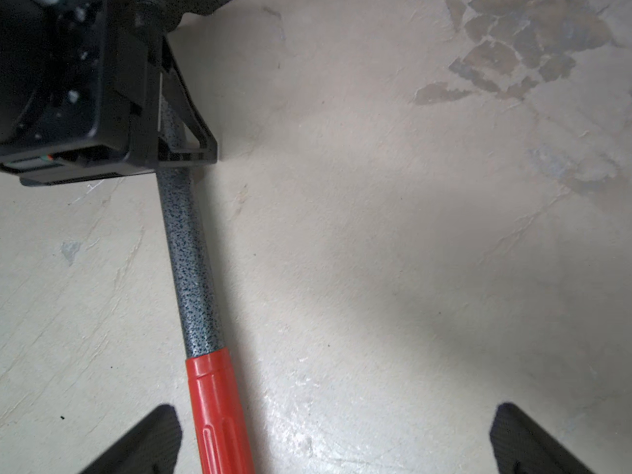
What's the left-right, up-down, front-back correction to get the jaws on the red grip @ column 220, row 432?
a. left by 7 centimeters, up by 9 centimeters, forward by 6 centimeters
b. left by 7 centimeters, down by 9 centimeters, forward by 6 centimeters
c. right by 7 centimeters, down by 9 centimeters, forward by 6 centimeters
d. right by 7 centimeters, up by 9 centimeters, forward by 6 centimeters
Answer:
b.
